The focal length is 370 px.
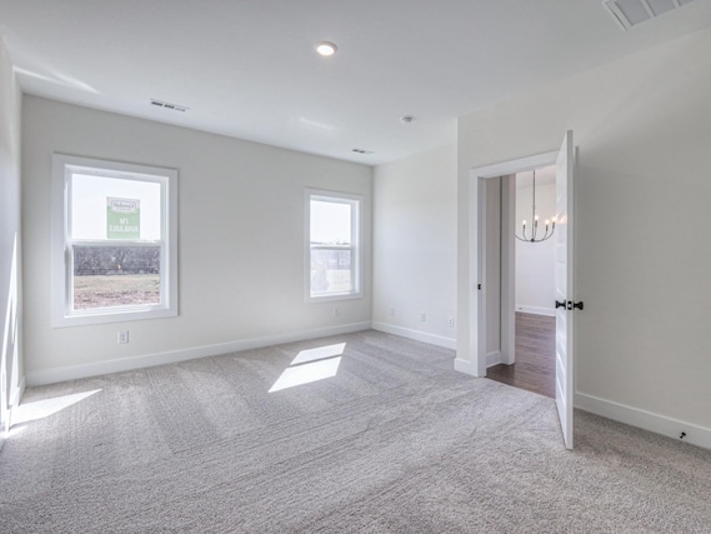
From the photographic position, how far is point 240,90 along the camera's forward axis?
11.0 feet

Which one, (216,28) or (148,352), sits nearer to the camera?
(216,28)

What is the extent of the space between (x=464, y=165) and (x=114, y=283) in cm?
399

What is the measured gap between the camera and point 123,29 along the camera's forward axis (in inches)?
98.0

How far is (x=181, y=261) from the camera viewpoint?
4430mm

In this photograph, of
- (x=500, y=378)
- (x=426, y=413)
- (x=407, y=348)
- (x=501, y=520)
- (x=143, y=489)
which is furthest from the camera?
(x=407, y=348)

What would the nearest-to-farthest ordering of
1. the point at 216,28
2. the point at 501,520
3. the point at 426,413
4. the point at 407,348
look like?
the point at 501,520, the point at 216,28, the point at 426,413, the point at 407,348

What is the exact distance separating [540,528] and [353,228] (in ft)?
16.0

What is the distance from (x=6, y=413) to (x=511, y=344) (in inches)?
181

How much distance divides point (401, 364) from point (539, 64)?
314 cm

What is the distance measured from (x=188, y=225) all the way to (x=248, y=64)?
223 centimetres

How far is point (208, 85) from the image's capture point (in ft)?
10.8

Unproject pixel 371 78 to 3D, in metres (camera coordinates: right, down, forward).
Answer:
(0.14, -1.57, 3.09)

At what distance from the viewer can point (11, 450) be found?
2479 millimetres

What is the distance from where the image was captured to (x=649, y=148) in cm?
261

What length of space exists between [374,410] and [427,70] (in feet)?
9.08

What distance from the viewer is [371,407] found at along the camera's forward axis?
3071mm

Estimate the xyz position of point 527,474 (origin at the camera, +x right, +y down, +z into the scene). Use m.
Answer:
(1.00, 1.20, 2.10)

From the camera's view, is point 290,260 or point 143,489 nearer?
point 143,489

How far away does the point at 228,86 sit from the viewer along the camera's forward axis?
3293 mm

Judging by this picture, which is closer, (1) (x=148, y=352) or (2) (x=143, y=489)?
(2) (x=143, y=489)

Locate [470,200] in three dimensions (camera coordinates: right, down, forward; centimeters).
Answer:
(121, -69, 384)

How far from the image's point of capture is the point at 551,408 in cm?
299
